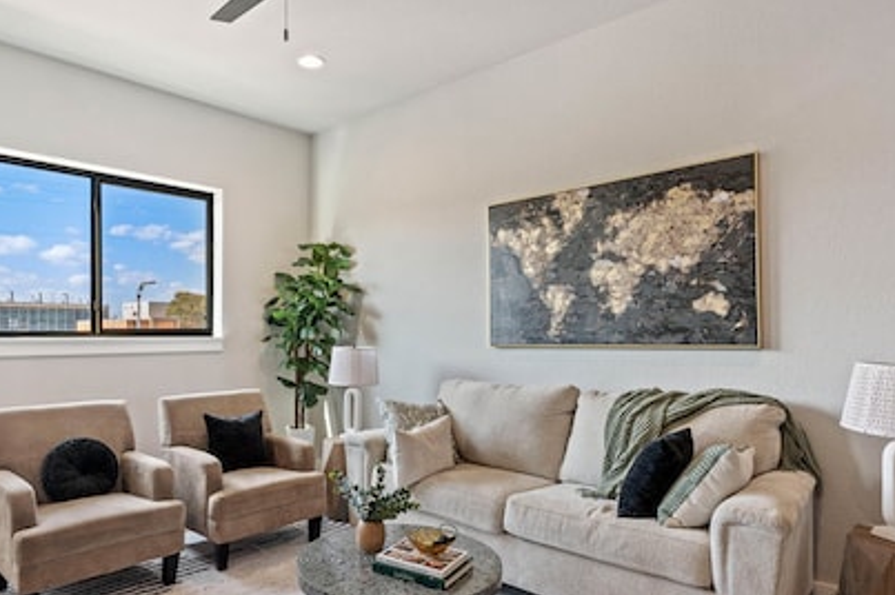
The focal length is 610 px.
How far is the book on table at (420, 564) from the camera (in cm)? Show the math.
Endpoints: (376, 555), (464, 572)
Actual size ≈ 30.5 cm
Size in pixels = √((464 − 376)² + (572 − 555)²) = 90 px
Distance from the camera = focal length × actual size / size in pixels = 610 × 30.5 / 90 = 206.7 cm
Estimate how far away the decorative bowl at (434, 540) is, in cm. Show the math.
Endpoints: (406, 536), (454, 543)
Actual size ≈ 16.9 cm
Size in pixels = √((454 − 406)² + (543 − 536)²) = 49 px
Distance from the camera = focal length × actual size / size in pixels = 610 × 16.9 / 49 = 210.4 cm
